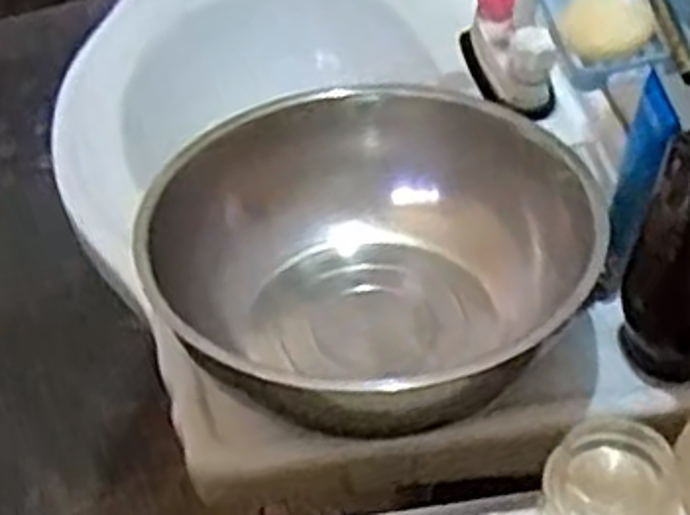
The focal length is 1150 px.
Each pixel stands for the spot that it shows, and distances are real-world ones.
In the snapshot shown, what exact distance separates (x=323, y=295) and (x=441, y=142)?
0.149 metres

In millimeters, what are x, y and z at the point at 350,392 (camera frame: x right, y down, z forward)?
(3, 80, 678)

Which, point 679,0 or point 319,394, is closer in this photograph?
point 319,394

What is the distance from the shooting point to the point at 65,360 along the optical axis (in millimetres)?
1908

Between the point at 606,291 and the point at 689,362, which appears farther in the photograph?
the point at 606,291

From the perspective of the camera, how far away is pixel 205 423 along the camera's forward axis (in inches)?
31.47

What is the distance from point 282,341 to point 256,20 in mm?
401

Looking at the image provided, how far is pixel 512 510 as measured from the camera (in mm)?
712

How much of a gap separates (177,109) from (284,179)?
30.2 cm

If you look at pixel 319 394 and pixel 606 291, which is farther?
pixel 606 291

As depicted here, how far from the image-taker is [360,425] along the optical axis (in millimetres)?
731

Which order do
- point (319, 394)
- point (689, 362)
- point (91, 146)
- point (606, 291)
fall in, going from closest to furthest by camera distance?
1. point (319, 394)
2. point (689, 362)
3. point (606, 291)
4. point (91, 146)

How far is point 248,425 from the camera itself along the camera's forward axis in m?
0.782

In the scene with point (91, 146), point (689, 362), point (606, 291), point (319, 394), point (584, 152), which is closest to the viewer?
point (319, 394)

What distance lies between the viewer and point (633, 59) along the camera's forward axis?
0.808m

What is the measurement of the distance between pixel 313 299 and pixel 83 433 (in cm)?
108.7

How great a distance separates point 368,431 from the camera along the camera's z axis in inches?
29.13

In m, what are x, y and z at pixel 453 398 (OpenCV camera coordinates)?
(0.066, 0.087, 0.709)

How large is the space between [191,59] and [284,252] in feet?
1.078

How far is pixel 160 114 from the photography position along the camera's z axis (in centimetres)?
116.5

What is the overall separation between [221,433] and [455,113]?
0.295 m

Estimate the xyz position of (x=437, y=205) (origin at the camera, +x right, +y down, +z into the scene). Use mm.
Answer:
(69, -39, 877)

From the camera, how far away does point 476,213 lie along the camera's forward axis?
0.857m
